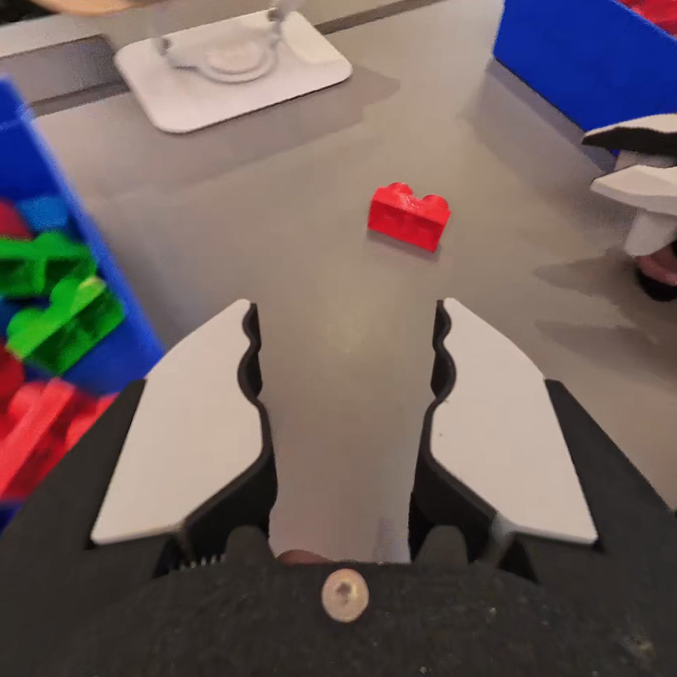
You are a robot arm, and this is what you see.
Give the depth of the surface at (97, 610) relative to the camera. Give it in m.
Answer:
~0.053 meters
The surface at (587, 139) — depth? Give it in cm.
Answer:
~24.5 centimeters
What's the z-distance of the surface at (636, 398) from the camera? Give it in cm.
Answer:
~27.2 centimeters
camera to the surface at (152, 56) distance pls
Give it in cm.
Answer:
~42.5 centimeters
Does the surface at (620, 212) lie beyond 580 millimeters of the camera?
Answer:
no
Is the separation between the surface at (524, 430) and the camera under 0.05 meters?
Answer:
no
